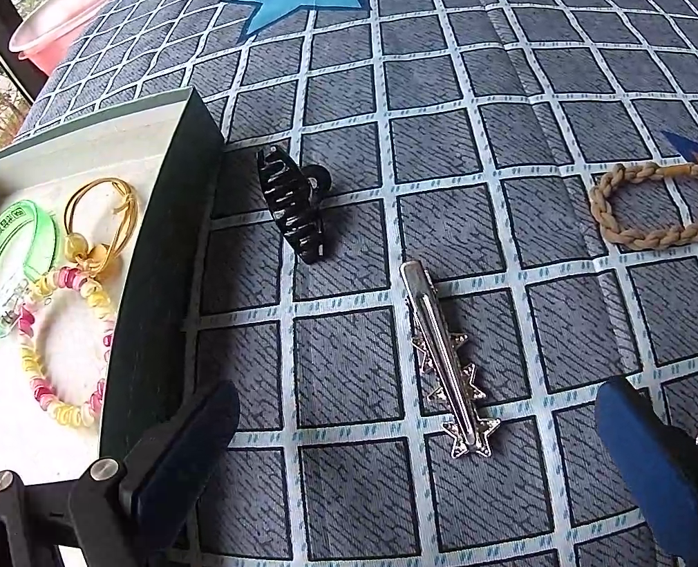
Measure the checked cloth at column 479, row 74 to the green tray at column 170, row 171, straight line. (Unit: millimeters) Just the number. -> 144
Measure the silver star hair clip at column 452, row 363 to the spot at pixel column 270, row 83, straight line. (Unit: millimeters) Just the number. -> 170
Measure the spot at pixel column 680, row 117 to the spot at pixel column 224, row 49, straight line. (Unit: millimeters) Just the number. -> 262
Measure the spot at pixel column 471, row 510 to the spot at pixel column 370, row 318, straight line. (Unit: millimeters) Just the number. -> 70
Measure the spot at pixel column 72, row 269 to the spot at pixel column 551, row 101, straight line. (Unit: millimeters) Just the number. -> 224
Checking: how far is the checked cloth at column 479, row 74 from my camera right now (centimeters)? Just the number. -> 17.7
